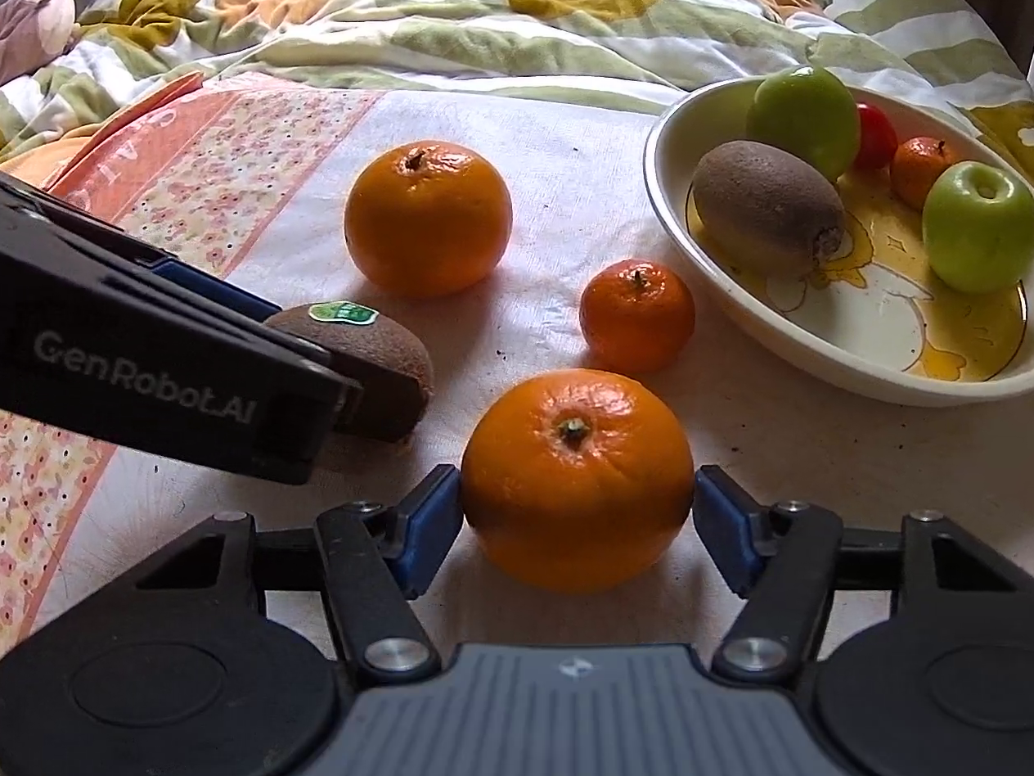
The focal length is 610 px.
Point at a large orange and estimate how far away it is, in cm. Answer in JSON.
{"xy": [575, 474], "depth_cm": 11.9}
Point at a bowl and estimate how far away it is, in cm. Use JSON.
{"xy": [871, 322], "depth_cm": 21.3}
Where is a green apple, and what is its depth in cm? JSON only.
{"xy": [980, 215], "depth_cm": 19.3}
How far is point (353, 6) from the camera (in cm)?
85.4
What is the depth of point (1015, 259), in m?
0.191
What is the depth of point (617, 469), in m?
0.120
